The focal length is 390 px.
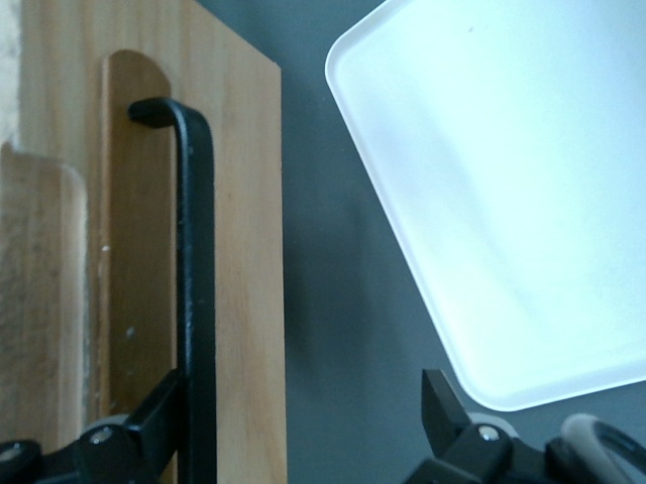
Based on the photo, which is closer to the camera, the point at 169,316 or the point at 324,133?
the point at 169,316

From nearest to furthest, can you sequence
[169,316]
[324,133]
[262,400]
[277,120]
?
[169,316] → [262,400] → [277,120] → [324,133]

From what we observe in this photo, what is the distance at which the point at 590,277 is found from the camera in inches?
11.94

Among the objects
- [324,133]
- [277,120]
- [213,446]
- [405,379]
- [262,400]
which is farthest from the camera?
[324,133]

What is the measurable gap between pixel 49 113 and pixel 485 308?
328 millimetres

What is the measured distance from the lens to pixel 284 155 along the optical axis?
43.8 cm

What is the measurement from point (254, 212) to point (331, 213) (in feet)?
0.66

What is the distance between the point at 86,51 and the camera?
146mm

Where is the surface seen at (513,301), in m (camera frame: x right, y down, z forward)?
(0.158, 0.051, 0.329)

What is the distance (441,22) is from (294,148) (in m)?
0.19

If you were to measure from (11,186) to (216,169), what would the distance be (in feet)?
0.27

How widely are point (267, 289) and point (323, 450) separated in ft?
0.92

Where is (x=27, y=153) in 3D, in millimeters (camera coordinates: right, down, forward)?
(-100, -30, 128)

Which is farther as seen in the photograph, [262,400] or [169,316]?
[262,400]

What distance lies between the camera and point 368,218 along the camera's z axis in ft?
1.29

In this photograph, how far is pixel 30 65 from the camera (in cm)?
13.2

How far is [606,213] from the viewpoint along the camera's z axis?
0.30 meters

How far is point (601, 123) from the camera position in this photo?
299mm

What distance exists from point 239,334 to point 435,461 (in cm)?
13.2

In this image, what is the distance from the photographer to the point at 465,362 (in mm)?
347

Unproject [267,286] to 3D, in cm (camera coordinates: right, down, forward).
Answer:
(-3.4, 2.5, 22.0)

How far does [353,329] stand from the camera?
40.0 centimetres

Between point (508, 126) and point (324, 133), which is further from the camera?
point (324, 133)
